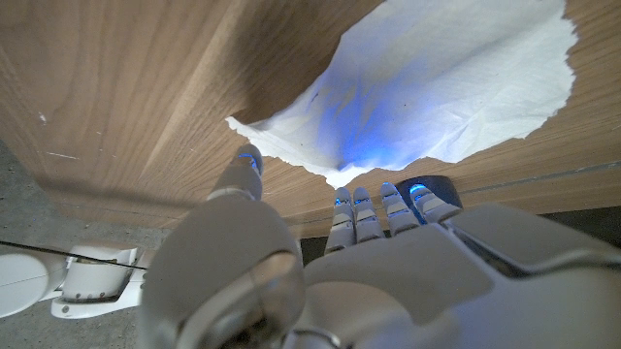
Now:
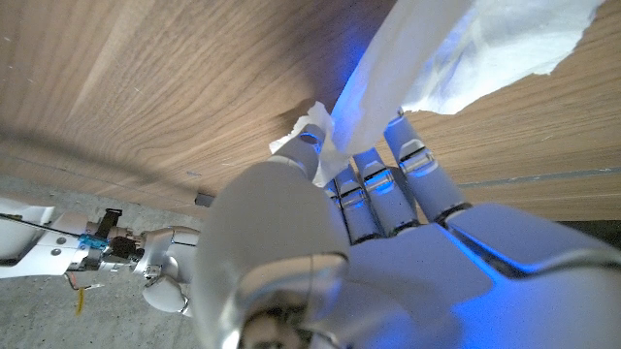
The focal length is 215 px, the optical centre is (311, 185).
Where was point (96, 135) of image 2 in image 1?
[160, 185]
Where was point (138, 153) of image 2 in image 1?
[193, 194]
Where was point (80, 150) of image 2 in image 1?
[148, 197]
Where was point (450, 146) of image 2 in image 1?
[497, 150]
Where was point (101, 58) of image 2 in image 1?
[164, 133]
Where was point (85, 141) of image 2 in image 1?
[152, 190]
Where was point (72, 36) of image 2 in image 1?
[144, 122]
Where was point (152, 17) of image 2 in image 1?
[203, 99]
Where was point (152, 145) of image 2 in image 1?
[204, 187]
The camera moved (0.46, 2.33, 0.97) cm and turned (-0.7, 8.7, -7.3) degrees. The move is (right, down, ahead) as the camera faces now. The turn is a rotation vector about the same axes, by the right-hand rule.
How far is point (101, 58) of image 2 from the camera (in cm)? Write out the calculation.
Same point in image 1: (164, 133)
Lens distortion: small, but non-square pixels can throw off triangulation
Depth by eye ≈ 15.7 cm
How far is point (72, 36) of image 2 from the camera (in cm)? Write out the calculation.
Same point in image 1: (144, 122)
Lens distortion: small, but non-square pixels can throw off triangulation
Depth by eye ≈ 14.3 cm
